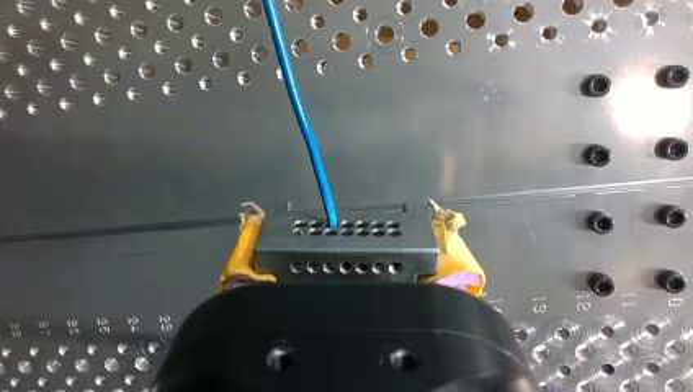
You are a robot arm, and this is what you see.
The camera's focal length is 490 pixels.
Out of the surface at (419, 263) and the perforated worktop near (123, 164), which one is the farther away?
the perforated worktop near (123, 164)
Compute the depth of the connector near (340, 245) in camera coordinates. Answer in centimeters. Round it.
approx. 11 cm
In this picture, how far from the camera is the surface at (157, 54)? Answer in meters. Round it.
approx. 0.24 m
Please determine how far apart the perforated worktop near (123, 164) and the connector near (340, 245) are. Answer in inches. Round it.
approx. 8 in
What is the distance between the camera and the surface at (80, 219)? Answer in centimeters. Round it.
approx. 27 cm
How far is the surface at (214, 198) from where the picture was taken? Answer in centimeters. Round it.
approx. 26 cm
